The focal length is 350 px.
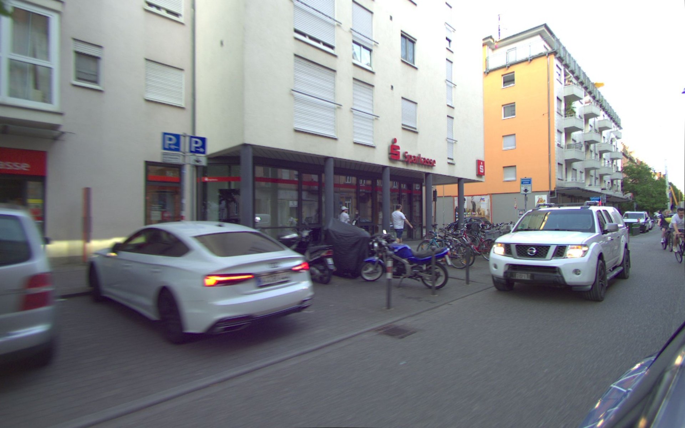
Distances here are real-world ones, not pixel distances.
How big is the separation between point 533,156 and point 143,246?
32511 mm

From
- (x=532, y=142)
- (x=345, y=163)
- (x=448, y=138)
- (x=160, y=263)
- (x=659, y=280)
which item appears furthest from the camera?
(x=532, y=142)

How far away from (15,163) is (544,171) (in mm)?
33135

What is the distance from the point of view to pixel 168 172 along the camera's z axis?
13.6 m

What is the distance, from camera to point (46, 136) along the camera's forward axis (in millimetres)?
9424

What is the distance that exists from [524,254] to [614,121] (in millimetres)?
57422

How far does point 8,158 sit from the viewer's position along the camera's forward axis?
8.90 metres

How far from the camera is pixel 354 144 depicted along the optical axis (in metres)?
12.6

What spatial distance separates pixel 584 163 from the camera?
3590cm

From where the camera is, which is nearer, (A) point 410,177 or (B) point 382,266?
(B) point 382,266

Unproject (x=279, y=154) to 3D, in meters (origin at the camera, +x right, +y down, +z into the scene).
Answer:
(-1.97, -1.77, 11.88)

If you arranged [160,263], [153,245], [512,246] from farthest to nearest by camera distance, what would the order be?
[512,246], [153,245], [160,263]

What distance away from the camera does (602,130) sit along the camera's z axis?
3752 centimetres

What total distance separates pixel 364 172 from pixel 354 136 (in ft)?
9.93

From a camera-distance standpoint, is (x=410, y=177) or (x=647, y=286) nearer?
(x=647, y=286)

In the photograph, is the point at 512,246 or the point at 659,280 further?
the point at 659,280

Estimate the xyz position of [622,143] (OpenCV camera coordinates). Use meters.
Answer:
(43.30, -9.73, 53.88)

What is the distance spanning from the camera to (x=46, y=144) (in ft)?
31.0

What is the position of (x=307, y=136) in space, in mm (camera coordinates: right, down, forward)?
(-958, -2234, 11154)

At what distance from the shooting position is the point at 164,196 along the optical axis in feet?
38.7

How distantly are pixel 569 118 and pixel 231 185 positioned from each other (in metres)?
31.4

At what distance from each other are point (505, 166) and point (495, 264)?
28443 millimetres

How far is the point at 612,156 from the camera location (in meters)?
47.1
